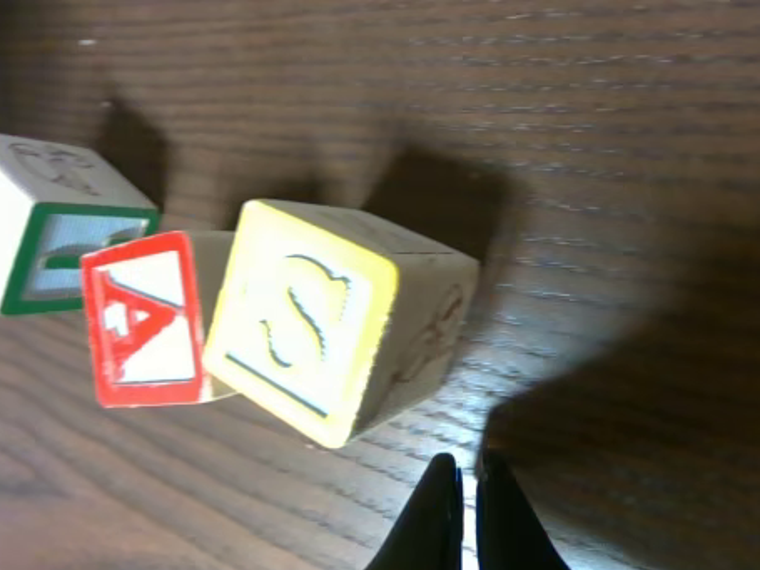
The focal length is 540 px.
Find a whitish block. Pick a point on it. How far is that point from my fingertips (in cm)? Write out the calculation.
Where the fingertips would meet: pixel (456, 497), depth: about 9.5 cm
Whitish block: pixel (152, 278), depth: about 9.1 cm
Forward = object depth - fingertip depth = 9.1 - 9.5 = -0.4 cm
Right of the fingertips: about -5.2 cm
Down from the fingertips: about -3.8 cm
Total distance = sqrt(forward^2 + right^2 + down^2) = sqrt((-0.4)^2 + (-5.2)^2 + (-3.8)^2) = 6.5 cm
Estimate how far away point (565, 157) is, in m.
0.093
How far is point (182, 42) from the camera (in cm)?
12.6
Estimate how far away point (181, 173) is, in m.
0.130
